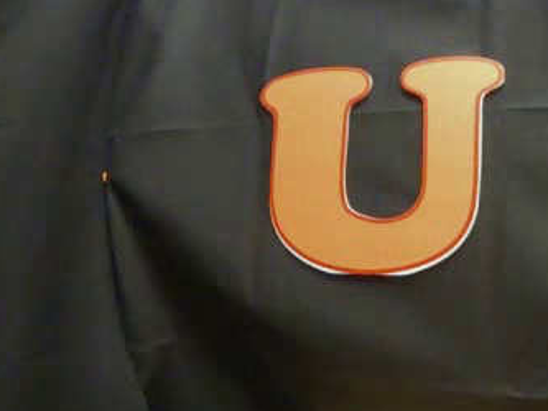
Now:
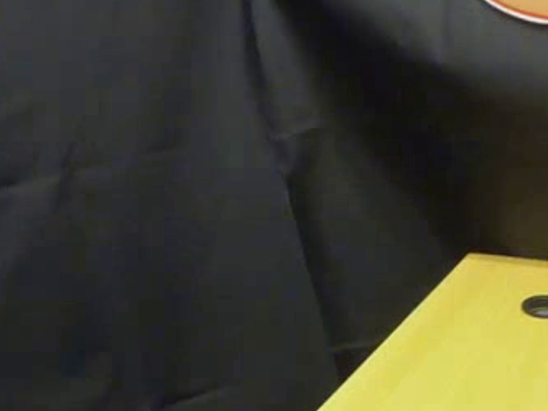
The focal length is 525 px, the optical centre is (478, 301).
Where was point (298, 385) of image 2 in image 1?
out of view
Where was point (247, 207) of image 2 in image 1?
[114, 406]
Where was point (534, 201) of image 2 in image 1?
out of view
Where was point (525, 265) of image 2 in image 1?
out of view
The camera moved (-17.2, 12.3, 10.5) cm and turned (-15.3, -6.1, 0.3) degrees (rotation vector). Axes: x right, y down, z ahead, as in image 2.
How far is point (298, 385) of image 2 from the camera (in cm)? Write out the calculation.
In image 1: out of view, so can't triangulate
Estimated depth ≈ 66.9 cm
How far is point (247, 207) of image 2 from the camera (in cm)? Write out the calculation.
In image 1: (114, 406)
Lens distortion: too large to triangulate
Estimated depth ≈ 56.8 cm
